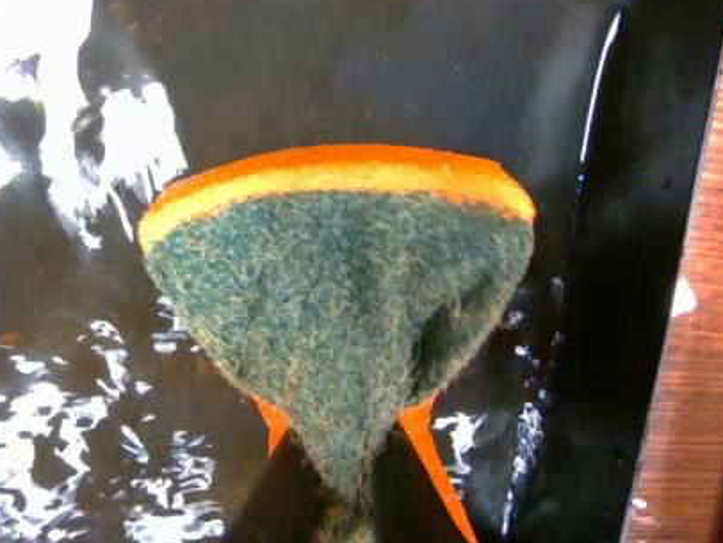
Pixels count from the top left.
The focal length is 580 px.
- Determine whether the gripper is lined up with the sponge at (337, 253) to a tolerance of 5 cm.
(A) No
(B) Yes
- (B)
